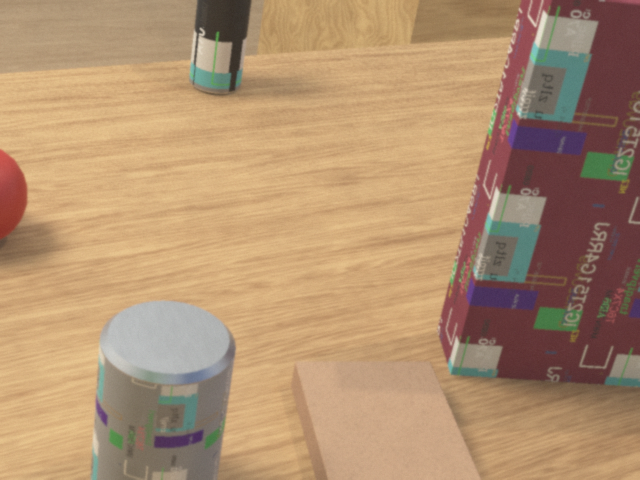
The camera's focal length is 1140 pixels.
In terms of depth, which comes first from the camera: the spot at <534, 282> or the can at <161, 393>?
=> the can at <161, 393>
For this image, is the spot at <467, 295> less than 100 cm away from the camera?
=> yes
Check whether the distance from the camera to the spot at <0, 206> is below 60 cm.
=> no
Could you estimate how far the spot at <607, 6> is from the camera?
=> 67.7 cm
